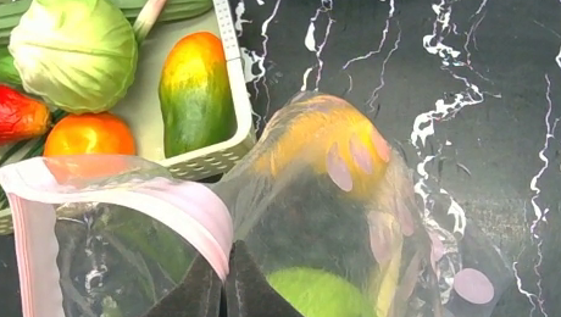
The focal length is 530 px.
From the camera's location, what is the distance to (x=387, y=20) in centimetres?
46.4

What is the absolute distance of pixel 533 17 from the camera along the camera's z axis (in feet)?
1.437

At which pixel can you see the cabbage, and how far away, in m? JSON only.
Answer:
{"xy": [73, 49], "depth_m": 0.388}

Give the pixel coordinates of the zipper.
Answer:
[133, 195]

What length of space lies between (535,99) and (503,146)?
44mm

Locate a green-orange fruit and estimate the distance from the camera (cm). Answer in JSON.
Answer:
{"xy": [195, 90], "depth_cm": 42.3}

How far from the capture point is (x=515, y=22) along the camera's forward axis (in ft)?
1.445

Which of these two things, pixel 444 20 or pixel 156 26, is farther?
pixel 156 26

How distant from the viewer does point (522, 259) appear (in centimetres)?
39.6

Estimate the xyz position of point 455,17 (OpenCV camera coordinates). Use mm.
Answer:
(141, -115, 452)

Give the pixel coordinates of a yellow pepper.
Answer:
(325,140)

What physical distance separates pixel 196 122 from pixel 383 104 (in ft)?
0.504

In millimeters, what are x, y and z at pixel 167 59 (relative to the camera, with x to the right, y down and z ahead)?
(-97, -84, 448)

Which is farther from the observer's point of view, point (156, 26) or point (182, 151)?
point (156, 26)

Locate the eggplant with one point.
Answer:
(300, 220)

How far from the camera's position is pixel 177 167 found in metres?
0.400

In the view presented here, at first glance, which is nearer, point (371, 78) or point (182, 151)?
point (182, 151)

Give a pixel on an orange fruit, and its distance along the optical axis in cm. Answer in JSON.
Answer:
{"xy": [87, 135], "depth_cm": 43.2}

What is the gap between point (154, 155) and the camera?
1.540ft

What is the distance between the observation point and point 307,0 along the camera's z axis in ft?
1.588

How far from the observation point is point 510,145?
16.43 inches

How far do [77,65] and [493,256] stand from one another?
13.44 inches

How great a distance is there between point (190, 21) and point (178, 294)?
17.05 inches
